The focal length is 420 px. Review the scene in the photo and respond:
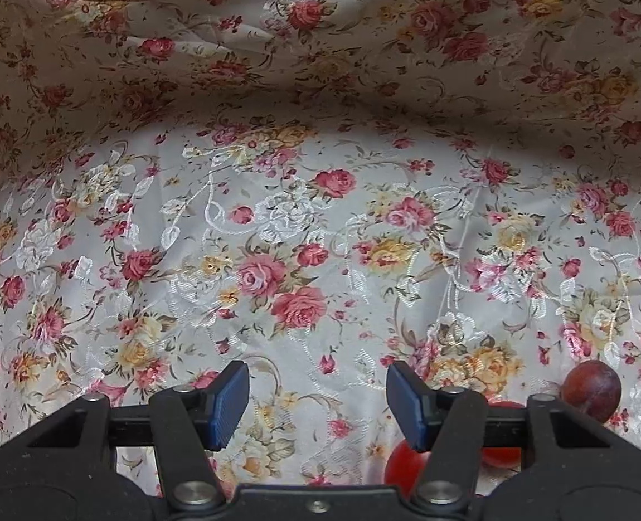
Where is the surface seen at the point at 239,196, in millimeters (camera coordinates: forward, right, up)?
(259, -51, 40)

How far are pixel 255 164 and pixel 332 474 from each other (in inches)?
7.81

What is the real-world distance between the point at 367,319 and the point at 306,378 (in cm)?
4.6

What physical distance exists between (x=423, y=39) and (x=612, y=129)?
164mm

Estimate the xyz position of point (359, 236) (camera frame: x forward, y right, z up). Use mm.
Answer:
(246, 23, 14)

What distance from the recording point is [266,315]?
224mm

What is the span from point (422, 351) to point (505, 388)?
53mm

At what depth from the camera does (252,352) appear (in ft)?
0.707

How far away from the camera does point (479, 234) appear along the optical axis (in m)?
0.244

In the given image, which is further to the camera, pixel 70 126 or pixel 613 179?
pixel 70 126

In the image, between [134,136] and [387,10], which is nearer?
[387,10]

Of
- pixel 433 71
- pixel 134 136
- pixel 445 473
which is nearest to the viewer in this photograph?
pixel 445 473

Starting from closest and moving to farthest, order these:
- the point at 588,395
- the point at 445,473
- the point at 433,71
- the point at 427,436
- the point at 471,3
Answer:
the point at 445,473 → the point at 427,436 → the point at 588,395 → the point at 471,3 → the point at 433,71

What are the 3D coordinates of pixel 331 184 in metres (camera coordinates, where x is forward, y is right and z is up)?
(0.264, 0.007, 0.049)

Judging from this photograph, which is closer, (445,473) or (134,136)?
(445,473)

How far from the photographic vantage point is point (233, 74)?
0.904ft

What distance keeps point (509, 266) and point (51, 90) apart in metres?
0.383

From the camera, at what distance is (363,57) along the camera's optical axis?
10.32 inches

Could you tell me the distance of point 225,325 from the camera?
22.2cm

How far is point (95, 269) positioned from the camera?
0.240 m

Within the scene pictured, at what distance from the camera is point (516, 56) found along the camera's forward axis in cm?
23.3

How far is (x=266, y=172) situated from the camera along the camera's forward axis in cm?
27.1

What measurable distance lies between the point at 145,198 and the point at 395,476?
0.757 feet
